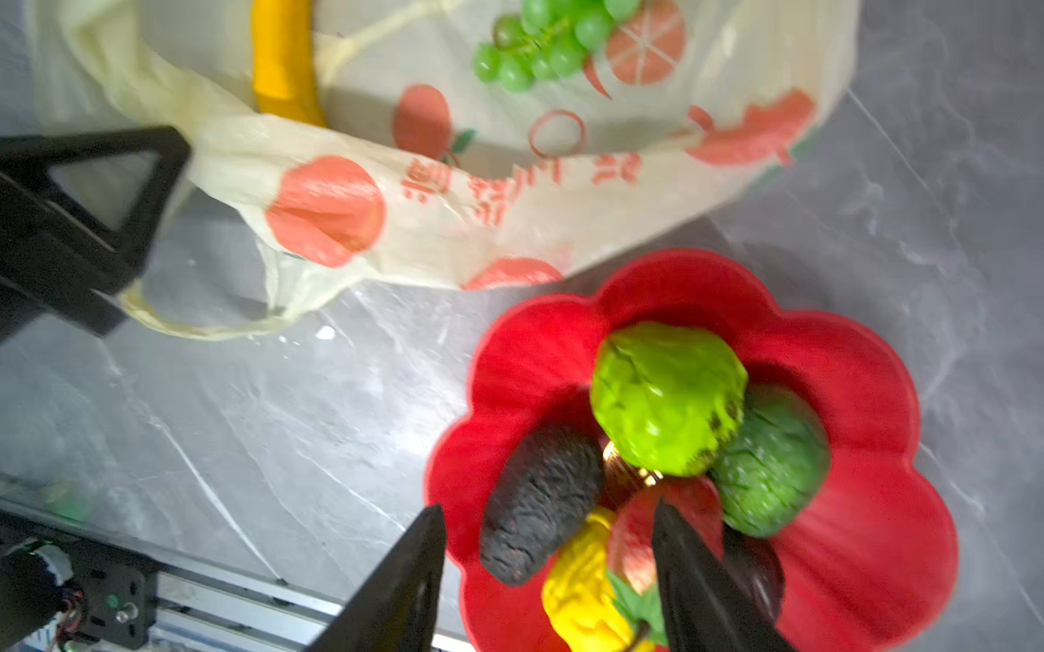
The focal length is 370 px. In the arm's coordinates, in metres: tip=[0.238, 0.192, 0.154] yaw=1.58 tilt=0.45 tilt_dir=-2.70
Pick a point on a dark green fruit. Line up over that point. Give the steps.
Dark green fruit: at (545, 494)
Where the gripper would land: (583, 386)
Offset right in the picture ≈ -0.014 m
Offset up in the picture ≈ -0.041 m
Picture right, in the arm's axes = (cos(yaw), sin(yaw)) = (cos(1.58), sin(1.58)) = (-0.009, 1.000)
Picture up, in the arm's axes = (-sin(yaw), cos(yaw)) = (-1.000, -0.009)
Move = offset right × picture right + offset up × picture up = -0.014 × (-0.009, 1.000) + (-0.041) × (-1.000, -0.009) = (0.041, -0.014) m
New position = tip + move = (0.238, 0.192) + (0.041, -0.014) = (0.279, 0.178) m
Length of the move = √(0.041² + (-0.014)²) = 0.043 m
Lined up already (within 0.02 m)? 0.043 ≥ 0.02, so no
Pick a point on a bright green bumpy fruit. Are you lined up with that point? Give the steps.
Bright green bumpy fruit: at (669, 383)
Where the gripper would land: (583, 386)
Offset right in the picture ≈ 0.042 m
Offset up in the picture ≈ 0.020 m
Picture right, in the arm's axes = (cos(yaw), sin(yaw)) = (cos(1.58), sin(1.58)) = (-0.009, 1.000)
Picture up, in the arm's axes = (-sin(yaw), cos(yaw)) = (-1.000, -0.009)
Move = offset right × picture right + offset up × picture up = 0.042 × (-0.009, 1.000) + 0.020 × (-1.000, -0.009) = (-0.020, 0.042) m
New position = tip + move = (0.238, 0.192) + (-0.020, 0.042) = (0.218, 0.234) m
Length of the move = √((-0.020)² + 0.042²) = 0.047 m
Lined up (within 0.02 m)? 0.047 ≥ 0.02, so no
